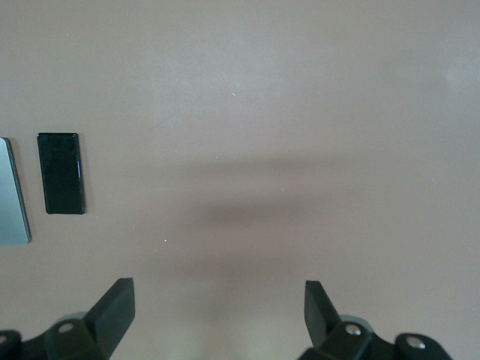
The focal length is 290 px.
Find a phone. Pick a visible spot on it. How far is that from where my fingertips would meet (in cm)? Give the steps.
Where the fingertips would meet: pixel (222, 286), depth ≈ 16.4 cm
Phone: pixel (58, 148), depth ≈ 54.0 cm
Forward = object depth - fingertip depth = 54.0 - 16.4 = 37.6 cm
Right of the fingertips ≈ -33.3 cm
Down from the fingertips ≈ -12.2 cm
Straight-line distance = √(forward² + right² + down²) = √(37.6² + (-33.3)² + (-12.2)²) = 51.7 cm
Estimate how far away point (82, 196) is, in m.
0.563
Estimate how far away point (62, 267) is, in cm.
59.3
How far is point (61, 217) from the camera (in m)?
0.572
